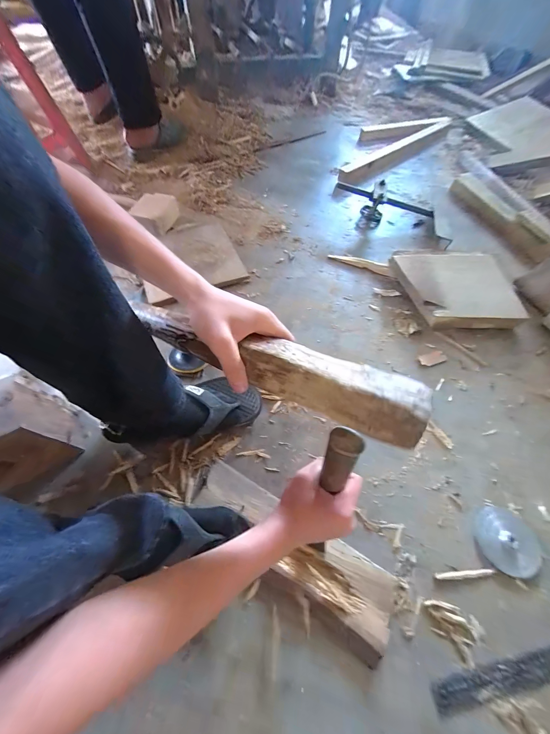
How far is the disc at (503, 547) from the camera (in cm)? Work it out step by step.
Edge pixels: (473, 519), (541, 567)
Actual size ≈ 13.4 cm
Size in the image = sqrt((541 - 473)^2 + (567 - 519)^2) = 83 px
Focal length ≈ 270 px
Depth = focal length * actual size / size in the image = 270 * 13.4 / 83 = 43.6 cm
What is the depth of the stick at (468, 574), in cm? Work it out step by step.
Edge pixels: (433, 577), (495, 572)
Actual size ≈ 9.5 cm
Size in the image = sqrt((495 - 433)^2 + (577 - 572)^2) = 62 px
Depth = focal length * actual size / size in the image = 270 * 9.5 / 62 = 41.4 cm
